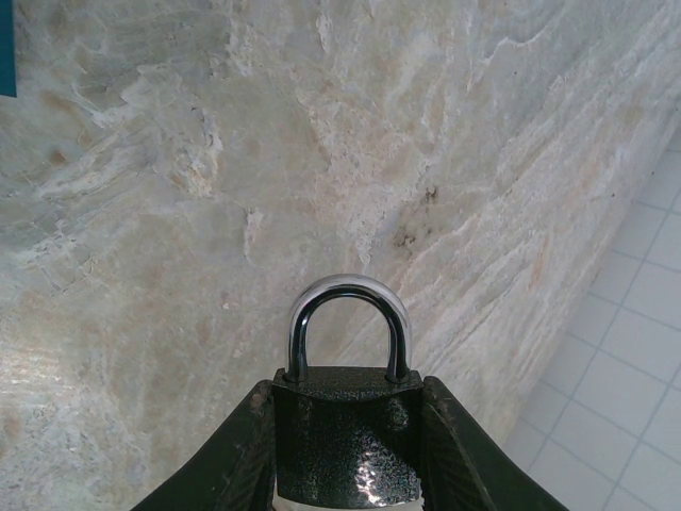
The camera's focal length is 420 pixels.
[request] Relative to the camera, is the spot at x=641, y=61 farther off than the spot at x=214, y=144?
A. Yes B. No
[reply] A
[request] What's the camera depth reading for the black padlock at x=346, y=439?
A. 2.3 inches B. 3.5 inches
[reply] B
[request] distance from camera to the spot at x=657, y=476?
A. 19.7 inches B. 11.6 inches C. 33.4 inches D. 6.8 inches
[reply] A
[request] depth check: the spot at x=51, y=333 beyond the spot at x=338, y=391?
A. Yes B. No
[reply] A
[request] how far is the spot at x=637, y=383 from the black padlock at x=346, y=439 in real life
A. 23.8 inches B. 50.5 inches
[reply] A
